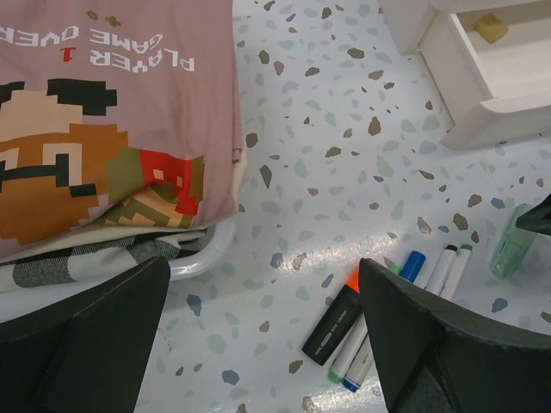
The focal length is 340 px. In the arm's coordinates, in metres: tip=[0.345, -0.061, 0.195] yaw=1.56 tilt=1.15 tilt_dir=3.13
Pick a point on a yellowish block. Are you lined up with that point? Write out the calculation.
Yellowish block: at (492, 29)
Going straight down, the gripper lands at: (269, 293)
Error right in the image ≈ 0.266 m
Error up in the image ≈ 0.307 m
Image right, in the arm's axes = (cos(yaw), sin(yaw)) = (cos(1.56), sin(1.56)) = (0.011, 1.000)
Image up, in the arm's axes = (-sin(yaw), cos(yaw)) = (-1.000, 0.011)
Move = error right · image right + error up · image up = 0.266 · (0.011, 1.000) + 0.307 · (-1.000, 0.011) = (-0.304, 0.269) m
Goal = tip + move = (0.345, -0.061) + (-0.304, 0.269) = (0.041, 0.208) m
Distance to move = √((-0.304)² + 0.269²) = 0.406 m
Lined up (within 0.02 m)? 0.406 ≥ 0.02, so no
